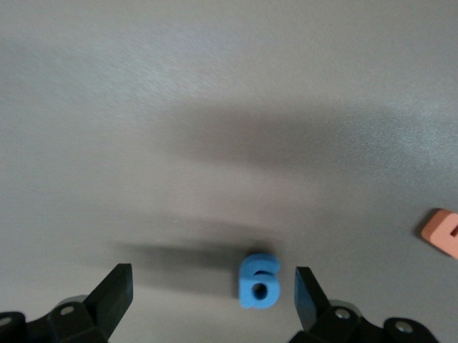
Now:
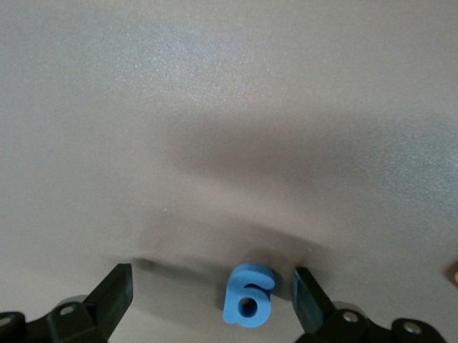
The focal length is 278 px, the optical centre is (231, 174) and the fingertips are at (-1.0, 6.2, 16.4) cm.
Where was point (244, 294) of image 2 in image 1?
[255, 280]
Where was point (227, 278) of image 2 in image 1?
[238, 266]
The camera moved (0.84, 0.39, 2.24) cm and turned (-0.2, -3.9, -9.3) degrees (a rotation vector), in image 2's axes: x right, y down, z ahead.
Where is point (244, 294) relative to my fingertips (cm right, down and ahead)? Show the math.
In image 1: (255, 280)
Lens distortion: small
Corrected for the turn = (255, 280) rotated by (0.2, 3.9, 9.3) degrees = (257, 284)
Disparity in x = 257 - 244 = 13 px
Pixels from centre = 257 - 231 = 26 px
Depth = (focal length * move right - pixels from centre * move ahead) / disparity = (278 * 0.84 - 26 * 2.24) / 13 = (233.52 - 58.24) / 13 = 175.28 / 13 = 13.5 cm
Right of the camera = (x - centre x) * depth / focal length = (244 - 231) * 13.5 / 278 = 0.6 cm
Down from the camera = (y - centre y) * depth / focal length = (294 - 174) * 13.5 / 278 = 5.8 cm
Offset = (right, down, depth) - fingertips = (0.6, 5.8, 13.5) - (-1.0, 6.2, 16.4) = (1.6, -0.4, -2.9) cm
Between the fingers? maybe
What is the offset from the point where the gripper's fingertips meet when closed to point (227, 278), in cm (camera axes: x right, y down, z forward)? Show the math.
In image 1: (238, 266)
Lens distortion: small
Corrected for the turn = (238, 266) rotated by (0.2, 3.9, 9.3) degrees = (242, 267)
Disparity in x = 242 - 227 = 15 px
Pixels from centre = 242 - 231 = 11 px
Depth = (focal length * move right - pixels from centre * move ahead) / disparity = (278 * 0.84 - 11 * 2.24) / 15 = (233.52 - 24.64) / 15 = 208.88 / 15 = 13.9 cm
Right of the camera = (x - centre x) * depth / focal length = (227 - 231) * 13.9 / 278 = -0.2 cm
Down from the camera = (y - centre y) * depth / focal length = (278 - 174) * 13.9 / 278 = 5.2 cm
Offset = (right, down, depth) - fingertips = (-0.2, 5.2, 13.9) - (-1.0, 6.2, 16.4) = (0.8, -1.0, -2.5) cm
Between the fingers? maybe
